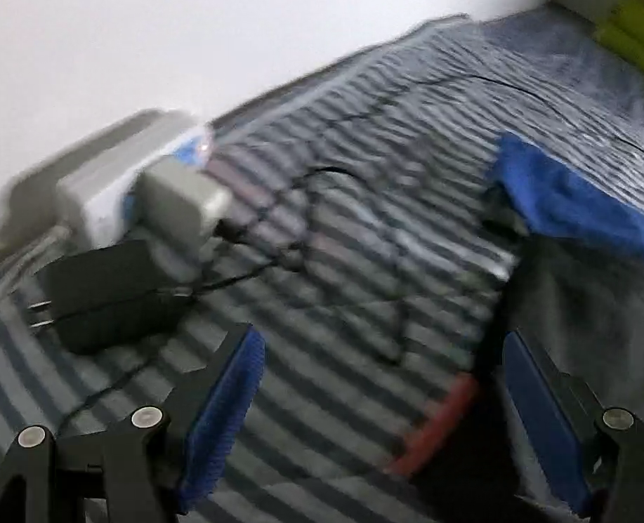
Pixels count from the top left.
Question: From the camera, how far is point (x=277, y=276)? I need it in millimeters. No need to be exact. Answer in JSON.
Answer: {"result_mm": 289}

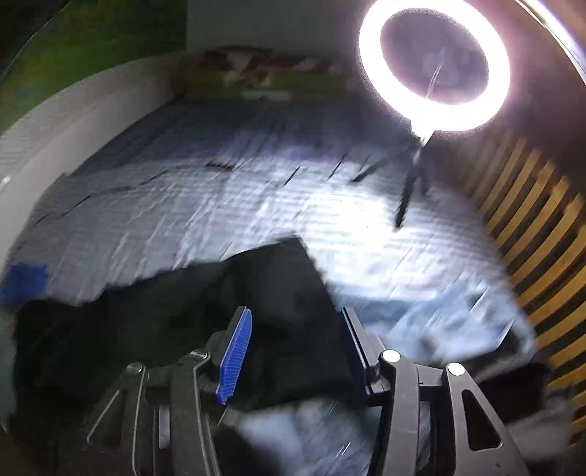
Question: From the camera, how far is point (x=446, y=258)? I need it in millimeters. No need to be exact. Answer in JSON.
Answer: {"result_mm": 347}

